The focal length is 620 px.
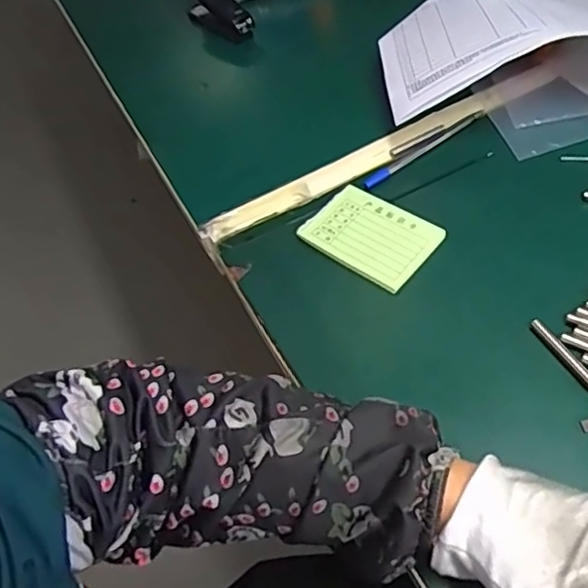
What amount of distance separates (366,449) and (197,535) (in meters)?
0.102

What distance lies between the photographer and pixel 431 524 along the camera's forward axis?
298mm

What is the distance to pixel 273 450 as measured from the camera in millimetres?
317

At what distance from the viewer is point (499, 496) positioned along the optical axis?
291mm

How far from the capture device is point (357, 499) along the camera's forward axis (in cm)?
31.0

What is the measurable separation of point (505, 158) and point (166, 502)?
37.6 centimetres

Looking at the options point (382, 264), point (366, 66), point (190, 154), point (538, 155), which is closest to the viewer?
point (382, 264)

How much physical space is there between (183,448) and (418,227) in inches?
9.80

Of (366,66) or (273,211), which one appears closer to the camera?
(273,211)

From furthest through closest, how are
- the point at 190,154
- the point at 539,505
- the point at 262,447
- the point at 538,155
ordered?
1. the point at 190,154
2. the point at 538,155
3. the point at 262,447
4. the point at 539,505

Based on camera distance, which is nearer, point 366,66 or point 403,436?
point 403,436

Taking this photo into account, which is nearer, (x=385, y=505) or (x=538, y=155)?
(x=385, y=505)

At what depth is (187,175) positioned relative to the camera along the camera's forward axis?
4.790 feet

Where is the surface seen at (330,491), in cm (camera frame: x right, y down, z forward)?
(1.9, 9.5, 31.0)

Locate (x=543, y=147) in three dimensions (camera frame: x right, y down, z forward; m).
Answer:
(0.218, -0.127, 0.510)

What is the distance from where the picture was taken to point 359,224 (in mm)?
492

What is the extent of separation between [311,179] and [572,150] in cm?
22.9

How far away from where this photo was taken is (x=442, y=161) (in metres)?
0.526

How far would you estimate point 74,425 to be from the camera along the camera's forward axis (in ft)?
0.997

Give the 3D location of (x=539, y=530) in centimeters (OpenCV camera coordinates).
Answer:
(11.1, 10.6, 27.7)

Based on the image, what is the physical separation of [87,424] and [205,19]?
624 mm

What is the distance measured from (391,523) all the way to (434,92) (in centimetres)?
34.4

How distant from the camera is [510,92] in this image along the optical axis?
1.872ft
